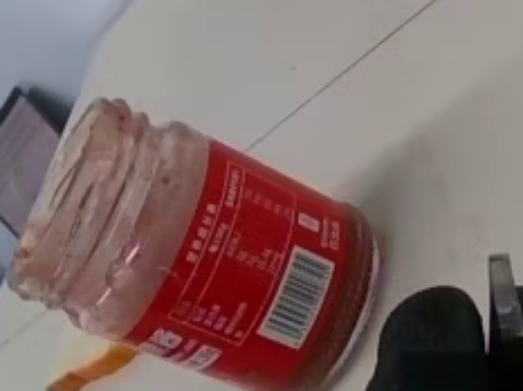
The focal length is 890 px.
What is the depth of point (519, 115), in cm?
21.2
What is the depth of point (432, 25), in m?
0.28
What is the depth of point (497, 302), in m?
0.09
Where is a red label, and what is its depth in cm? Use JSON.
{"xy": [248, 297], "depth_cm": 21.4}
